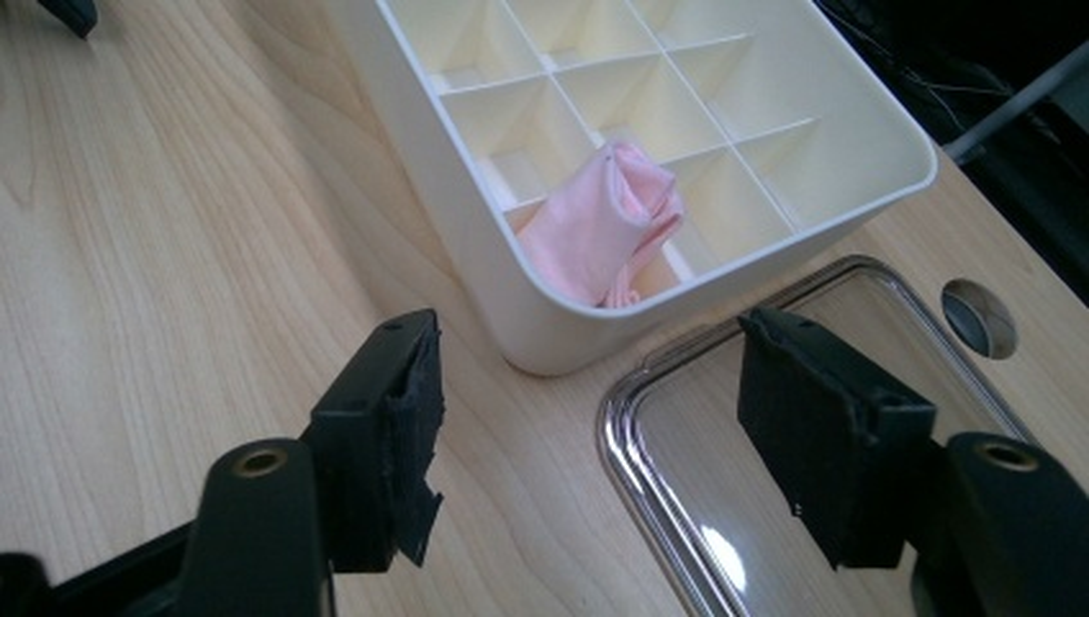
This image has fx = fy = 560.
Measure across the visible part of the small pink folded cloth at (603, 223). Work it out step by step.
True size ≈ 4.2 cm
Endpoints: (561, 188), (647, 260)
Apparent size = √((647 - 561)² + (260 - 188)²) = 112 px
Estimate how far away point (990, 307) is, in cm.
32.4
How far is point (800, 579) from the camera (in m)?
0.22
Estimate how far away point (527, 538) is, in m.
0.20
